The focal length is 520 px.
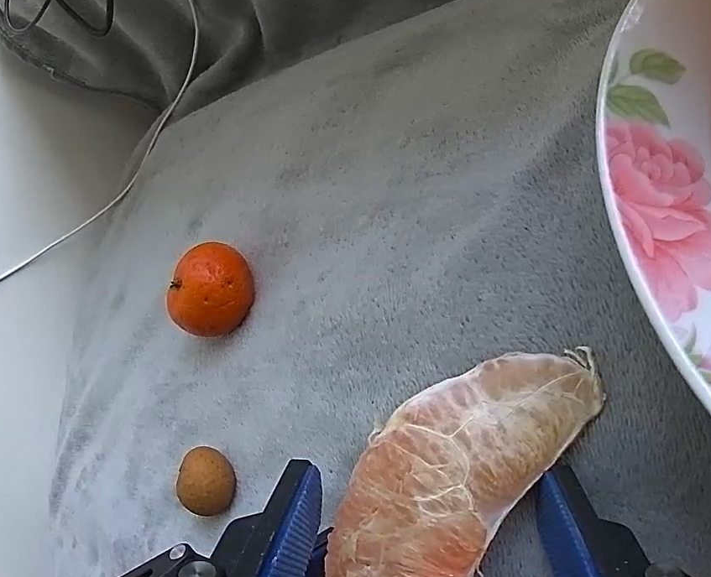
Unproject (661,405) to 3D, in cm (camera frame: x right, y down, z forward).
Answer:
(6.8, 2.5, 9.9)

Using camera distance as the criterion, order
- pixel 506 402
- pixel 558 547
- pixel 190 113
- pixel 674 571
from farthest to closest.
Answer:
pixel 190 113 → pixel 506 402 → pixel 558 547 → pixel 674 571

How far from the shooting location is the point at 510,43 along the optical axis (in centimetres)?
16.6

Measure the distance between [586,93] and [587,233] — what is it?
0.152ft

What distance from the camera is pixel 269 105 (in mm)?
263

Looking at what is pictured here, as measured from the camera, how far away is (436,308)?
15.0 cm

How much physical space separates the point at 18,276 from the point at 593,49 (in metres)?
0.425

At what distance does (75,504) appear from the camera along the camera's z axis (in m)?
0.304

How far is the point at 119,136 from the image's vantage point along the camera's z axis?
1.388ft

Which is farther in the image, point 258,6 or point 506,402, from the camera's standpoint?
point 258,6

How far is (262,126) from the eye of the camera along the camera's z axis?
259 millimetres

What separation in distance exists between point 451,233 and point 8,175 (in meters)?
0.386

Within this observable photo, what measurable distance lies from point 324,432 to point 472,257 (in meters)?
0.075

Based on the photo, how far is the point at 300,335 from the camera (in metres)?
0.190

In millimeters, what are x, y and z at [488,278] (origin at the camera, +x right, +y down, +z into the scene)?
(37, -3, 141)

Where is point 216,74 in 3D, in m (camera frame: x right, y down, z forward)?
(-0.100, -0.152, 0.336)

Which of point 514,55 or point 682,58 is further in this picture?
point 514,55

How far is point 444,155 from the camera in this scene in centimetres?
16.9

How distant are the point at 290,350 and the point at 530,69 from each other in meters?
0.133

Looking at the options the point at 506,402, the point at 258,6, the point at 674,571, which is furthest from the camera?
the point at 258,6

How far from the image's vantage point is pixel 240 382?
20.9 centimetres

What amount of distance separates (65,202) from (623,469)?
0.443m

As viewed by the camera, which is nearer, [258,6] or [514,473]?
[514,473]
